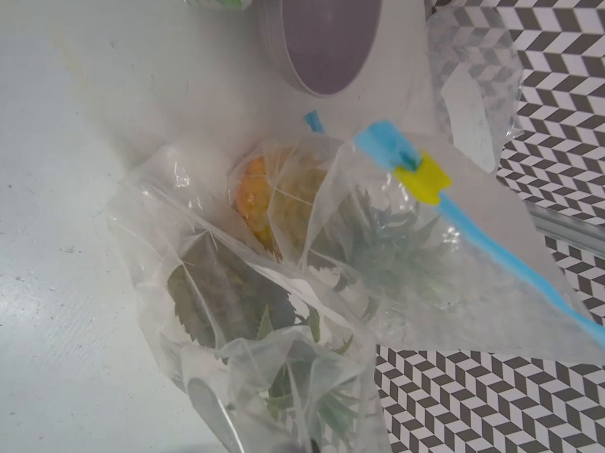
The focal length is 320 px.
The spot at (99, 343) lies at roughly 0.28 meters from the camera.
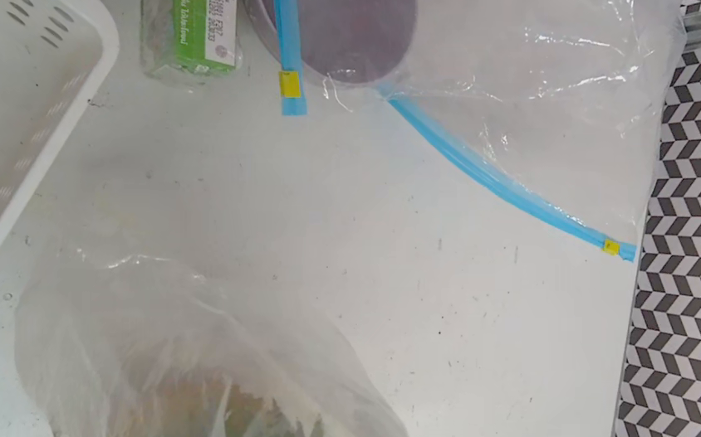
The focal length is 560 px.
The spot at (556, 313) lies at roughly 0.58 meters from the camera.
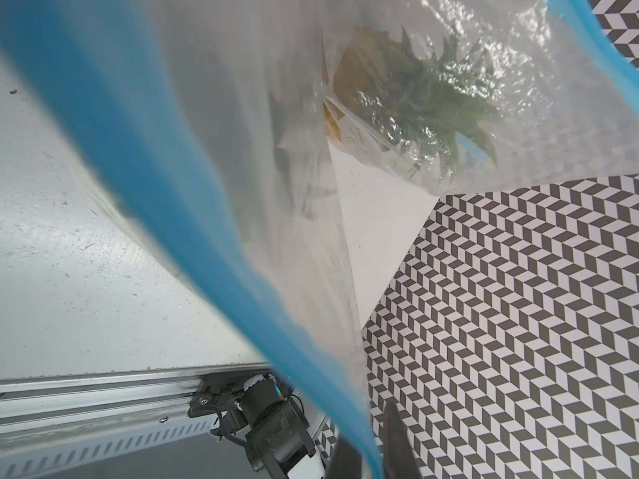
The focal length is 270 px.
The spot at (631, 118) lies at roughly 0.12 meters from the camera.
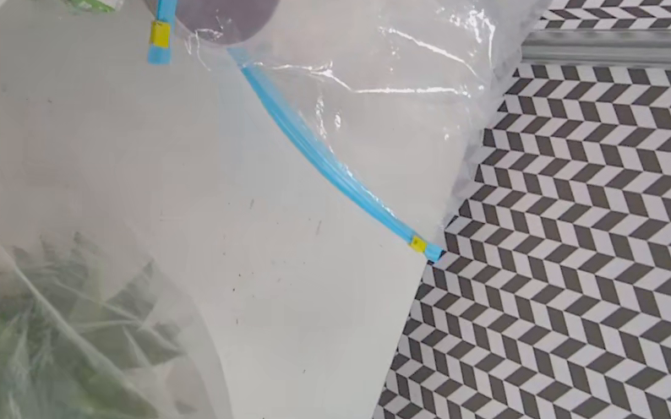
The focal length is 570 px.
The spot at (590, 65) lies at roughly 0.79 meters from the camera.
